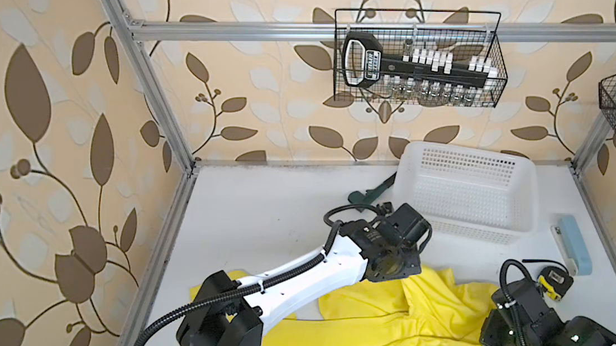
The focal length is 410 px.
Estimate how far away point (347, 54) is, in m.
0.854
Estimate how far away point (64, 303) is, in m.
0.765
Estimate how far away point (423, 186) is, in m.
1.178
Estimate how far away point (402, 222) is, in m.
0.652
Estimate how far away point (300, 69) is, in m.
1.023
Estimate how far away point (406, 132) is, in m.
1.185
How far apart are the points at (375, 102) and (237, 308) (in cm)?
76.8
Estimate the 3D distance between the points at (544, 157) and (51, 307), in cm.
127.1
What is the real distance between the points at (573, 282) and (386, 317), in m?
0.454
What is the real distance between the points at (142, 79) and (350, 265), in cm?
79.1
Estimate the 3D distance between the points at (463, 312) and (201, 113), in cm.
85.1
